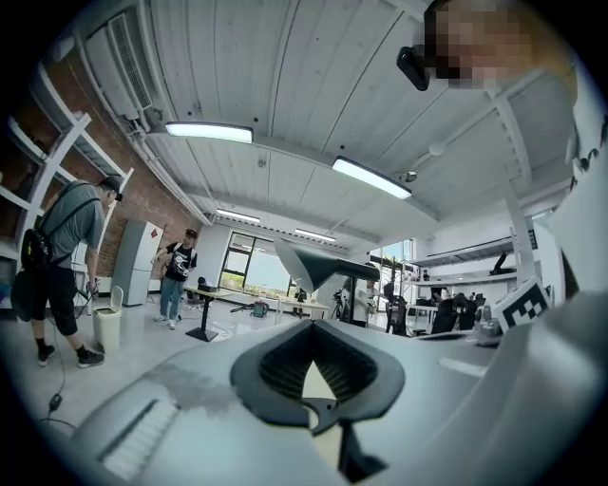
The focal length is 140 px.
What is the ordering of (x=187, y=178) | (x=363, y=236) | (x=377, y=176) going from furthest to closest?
(x=363, y=236), (x=187, y=178), (x=377, y=176)

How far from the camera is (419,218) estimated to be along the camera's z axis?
2534mm

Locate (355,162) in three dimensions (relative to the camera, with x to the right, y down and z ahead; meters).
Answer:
(0.533, -0.903, 1.403)

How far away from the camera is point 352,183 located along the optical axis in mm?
2135

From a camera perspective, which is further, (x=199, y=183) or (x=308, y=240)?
(x=308, y=240)

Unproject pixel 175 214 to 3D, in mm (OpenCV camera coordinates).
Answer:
(-3232, -759, 2747)

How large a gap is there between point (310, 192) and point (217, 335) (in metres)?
2.88

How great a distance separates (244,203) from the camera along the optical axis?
10.238 ft

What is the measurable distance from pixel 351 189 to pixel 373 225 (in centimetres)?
141.5

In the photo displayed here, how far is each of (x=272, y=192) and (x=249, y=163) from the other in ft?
2.54

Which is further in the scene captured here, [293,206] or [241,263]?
[241,263]

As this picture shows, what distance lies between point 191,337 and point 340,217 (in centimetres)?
354.0

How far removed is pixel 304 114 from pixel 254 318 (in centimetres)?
393.7

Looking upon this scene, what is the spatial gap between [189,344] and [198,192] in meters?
3.17

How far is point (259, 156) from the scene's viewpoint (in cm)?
189.5

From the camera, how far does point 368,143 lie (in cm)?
140.6

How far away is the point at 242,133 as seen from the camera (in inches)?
46.04

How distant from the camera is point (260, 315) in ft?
11.06

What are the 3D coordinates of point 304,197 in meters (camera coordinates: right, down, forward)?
(-0.053, -0.940, 2.776)

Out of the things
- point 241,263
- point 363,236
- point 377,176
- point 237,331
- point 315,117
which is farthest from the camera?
point 241,263

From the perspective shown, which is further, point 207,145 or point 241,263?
point 241,263

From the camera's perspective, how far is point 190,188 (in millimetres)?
2794

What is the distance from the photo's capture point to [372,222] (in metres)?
3.16
